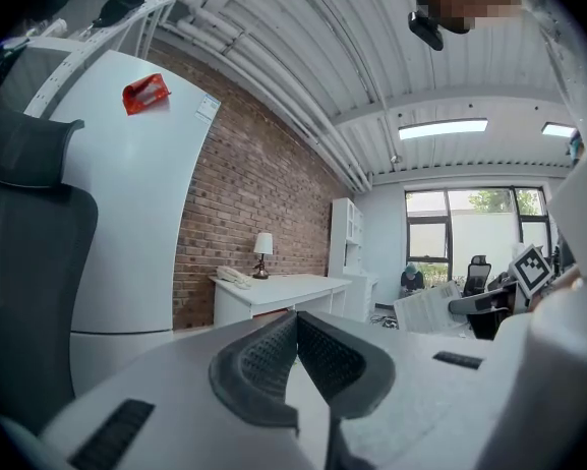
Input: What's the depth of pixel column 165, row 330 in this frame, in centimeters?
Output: 33.2cm
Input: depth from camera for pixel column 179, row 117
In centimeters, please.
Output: 35.2cm
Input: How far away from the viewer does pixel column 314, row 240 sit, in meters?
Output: 2.084m
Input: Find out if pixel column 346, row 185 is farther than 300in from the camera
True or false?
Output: false
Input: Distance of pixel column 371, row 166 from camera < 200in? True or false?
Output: true
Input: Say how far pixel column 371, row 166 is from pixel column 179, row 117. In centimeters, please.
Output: 334.8cm
